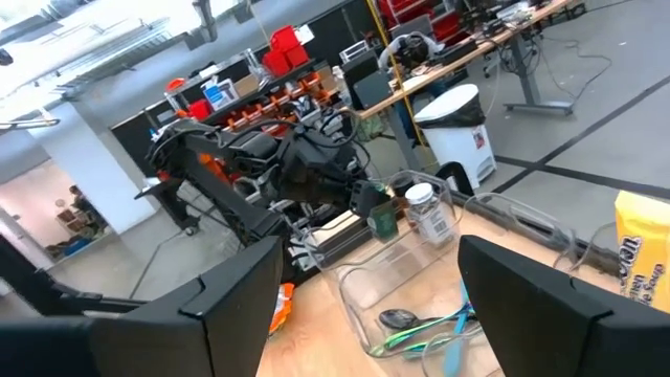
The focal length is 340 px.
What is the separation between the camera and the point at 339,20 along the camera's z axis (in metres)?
4.50

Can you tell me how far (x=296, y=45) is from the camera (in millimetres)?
2186

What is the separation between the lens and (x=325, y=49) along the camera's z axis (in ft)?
14.92

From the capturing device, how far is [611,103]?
2368 mm

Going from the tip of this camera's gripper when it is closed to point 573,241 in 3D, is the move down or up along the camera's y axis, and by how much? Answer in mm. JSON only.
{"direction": "down", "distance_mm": 49}

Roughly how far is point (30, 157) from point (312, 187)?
553.8 centimetres

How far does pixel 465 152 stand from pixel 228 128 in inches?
60.68

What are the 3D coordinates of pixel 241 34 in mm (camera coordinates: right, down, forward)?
(-1331, -2191, 4708)

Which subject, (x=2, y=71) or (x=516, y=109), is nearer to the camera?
(x=516, y=109)

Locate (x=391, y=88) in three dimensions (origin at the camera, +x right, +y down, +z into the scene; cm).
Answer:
(37.6, -70.8, 234.0)

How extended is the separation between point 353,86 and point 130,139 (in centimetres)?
324.4

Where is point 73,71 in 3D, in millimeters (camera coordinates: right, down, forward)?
(-3254, -1476, 4149)

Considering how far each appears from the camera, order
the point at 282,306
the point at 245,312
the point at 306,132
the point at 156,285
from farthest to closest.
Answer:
1. the point at 156,285
2. the point at 282,306
3. the point at 306,132
4. the point at 245,312

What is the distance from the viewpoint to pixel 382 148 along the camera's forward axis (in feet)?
12.27

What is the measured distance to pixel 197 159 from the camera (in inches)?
26.28

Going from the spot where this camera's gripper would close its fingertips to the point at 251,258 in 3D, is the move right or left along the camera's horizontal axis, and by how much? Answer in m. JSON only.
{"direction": "left", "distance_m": 0.032}

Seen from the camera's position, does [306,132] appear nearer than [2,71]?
Yes

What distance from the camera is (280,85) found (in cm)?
219.5

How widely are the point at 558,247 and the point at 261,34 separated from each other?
199.34 inches

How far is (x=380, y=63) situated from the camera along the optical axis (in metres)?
2.32

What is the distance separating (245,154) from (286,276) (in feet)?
0.99

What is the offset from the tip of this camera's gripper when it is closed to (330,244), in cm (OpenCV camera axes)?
(-2.5, 10.0, 64.5)

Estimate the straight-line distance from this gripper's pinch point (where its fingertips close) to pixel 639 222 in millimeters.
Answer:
315

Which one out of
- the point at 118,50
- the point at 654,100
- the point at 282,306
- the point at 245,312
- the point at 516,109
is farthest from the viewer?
the point at 118,50

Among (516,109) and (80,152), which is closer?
(516,109)

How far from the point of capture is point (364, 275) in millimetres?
629

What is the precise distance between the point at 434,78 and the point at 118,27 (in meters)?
3.67
